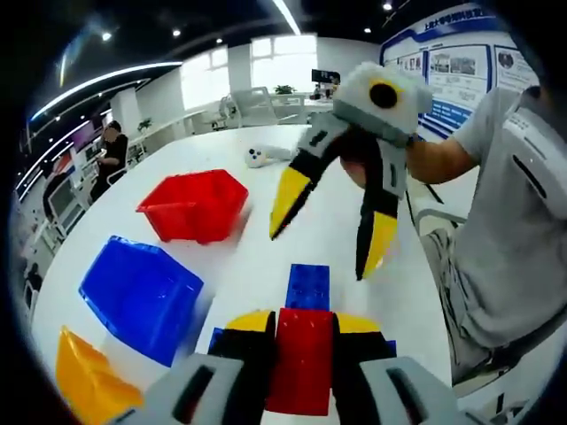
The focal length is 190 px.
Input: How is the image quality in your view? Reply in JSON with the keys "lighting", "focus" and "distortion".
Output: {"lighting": "bright, with ceiling lights and windows", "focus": "somewhat soft, with some blur", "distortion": "strong fisheye curve with dark corners"}
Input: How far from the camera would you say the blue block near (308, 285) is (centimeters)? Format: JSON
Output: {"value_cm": 13.6}
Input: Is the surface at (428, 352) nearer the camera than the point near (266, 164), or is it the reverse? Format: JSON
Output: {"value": "surface at (428, 352)"}
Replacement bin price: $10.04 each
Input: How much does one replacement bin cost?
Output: $10.04 each
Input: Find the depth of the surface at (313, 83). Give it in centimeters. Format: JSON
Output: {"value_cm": 337.3}
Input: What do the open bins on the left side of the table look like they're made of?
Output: They seem to be made of plastic.
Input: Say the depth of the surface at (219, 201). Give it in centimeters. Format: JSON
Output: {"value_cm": 32.9}
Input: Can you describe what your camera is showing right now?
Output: A fisheye view of a white table in an office-like room, with red, blue and yellow-orange bins on the left, a gripper holding a red block in front, and a person on the right holding another gripper with yellow-tipped jaws.
